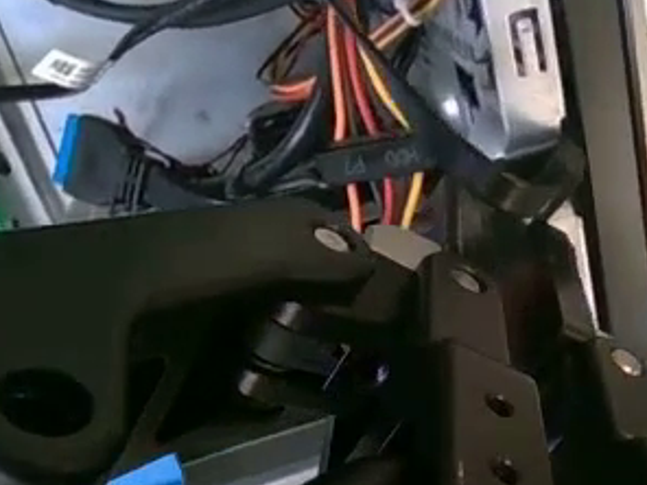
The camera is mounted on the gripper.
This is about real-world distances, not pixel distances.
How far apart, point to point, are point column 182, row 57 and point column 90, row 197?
7.5 cm
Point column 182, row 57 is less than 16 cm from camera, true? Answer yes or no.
No
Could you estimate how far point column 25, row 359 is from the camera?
7.6 cm
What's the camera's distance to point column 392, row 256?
12.8 cm
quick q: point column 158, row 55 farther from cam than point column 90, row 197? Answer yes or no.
Yes
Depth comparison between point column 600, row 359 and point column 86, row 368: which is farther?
Point column 600, row 359
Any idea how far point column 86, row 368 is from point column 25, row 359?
0.5 cm
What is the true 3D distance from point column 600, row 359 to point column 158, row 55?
22.5 cm
